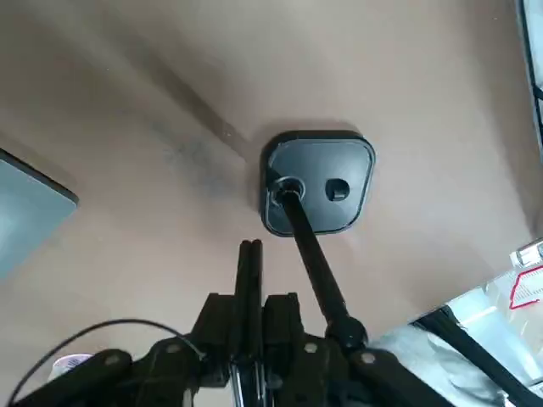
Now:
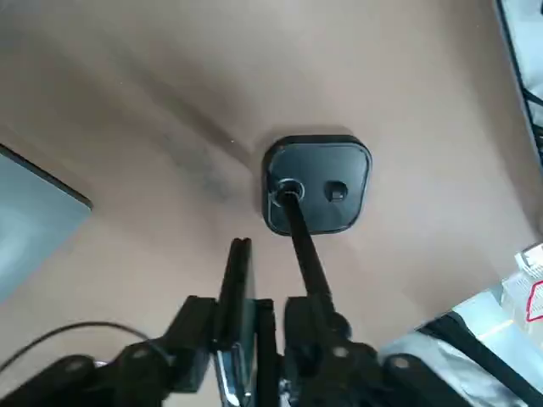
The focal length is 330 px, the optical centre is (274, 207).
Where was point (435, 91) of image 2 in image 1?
[445, 88]
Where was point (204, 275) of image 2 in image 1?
[198, 271]
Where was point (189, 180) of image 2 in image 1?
[183, 174]
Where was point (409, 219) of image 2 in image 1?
[409, 217]
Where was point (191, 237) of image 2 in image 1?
[184, 233]
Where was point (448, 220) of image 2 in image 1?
[448, 219]
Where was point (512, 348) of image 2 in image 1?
[492, 333]
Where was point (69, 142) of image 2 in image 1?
[52, 132]
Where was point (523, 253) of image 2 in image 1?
[519, 252]
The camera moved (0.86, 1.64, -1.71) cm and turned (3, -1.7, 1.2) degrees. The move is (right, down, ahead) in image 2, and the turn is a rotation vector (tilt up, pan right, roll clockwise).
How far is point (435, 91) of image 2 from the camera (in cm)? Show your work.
In image 1: (445, 88)
Lens distortion: small
Without the rotation = (445, 88) rotated by (-3, 1.7, -1.2) degrees = (452, 102)
Shift in x = 452 - 435 = 17 px
Pixels from centre = 452 - 274 = 178 px
Depth = (focal length * move right - pixels from centre * move ahead) / shift = (330 * 0.86 - 178 * (-1.71)) / 17 = (283.8 - (-304.38)) / 17 = 588.18 / 17 = 34.6 cm
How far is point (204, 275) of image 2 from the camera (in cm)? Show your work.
In image 1: (198, 271)
Lens distortion: small
Without the rotation = (198, 271) rotated by (-3, 1.7, -1.2) degrees = (209, 290)
Shift in y = 290 - 275 = 15 px
Pixels from centre = 290 - 207 = 83 px
Depth = (focal length * move down - pixels from centre * move ahead) / shift = (330 * 1.64 - 83 * (-1.71)) / 15 = (541.2 - (-141.93)) / 15 = 683.13 / 15 = 45.5 cm
